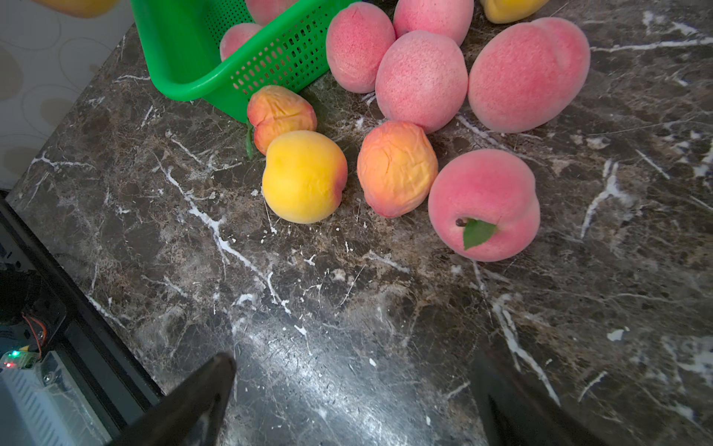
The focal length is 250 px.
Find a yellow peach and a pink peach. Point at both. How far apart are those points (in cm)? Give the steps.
Yellow peach: pixel (397, 163), depth ≈ 19.1 cm
Pink peach: pixel (528, 71), depth ≈ 18.0 cm
Offset across the image ≈ 11.0 cm
Depth offset = 19.1 − 18.0 = 1.1 cm
Straight-line distance = √(offset across the image² + depth offset²) = √(11.0² + 1.1²) = 11.1 cm
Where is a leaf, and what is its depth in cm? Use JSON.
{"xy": [479, 231], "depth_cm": 15.9}
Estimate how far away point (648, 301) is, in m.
0.181
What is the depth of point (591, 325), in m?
0.186
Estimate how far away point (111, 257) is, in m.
0.341
